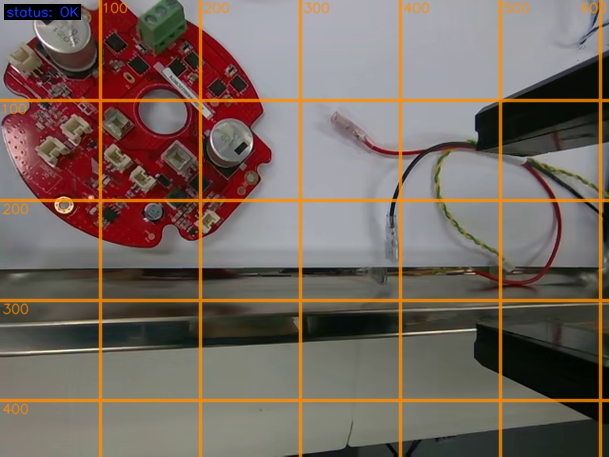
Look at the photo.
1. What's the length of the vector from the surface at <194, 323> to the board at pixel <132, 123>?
7.7 centimetres
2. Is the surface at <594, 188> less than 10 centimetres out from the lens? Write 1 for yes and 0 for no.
0
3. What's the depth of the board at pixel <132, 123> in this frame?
13.9 centimetres
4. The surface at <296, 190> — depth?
16.7 centimetres
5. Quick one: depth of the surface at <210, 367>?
16.8 centimetres
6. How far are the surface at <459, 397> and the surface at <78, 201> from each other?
21.0 centimetres
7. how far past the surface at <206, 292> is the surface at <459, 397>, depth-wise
6.1 centimetres
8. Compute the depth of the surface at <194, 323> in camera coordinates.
13.4 centimetres
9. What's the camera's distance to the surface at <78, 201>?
13.3 centimetres
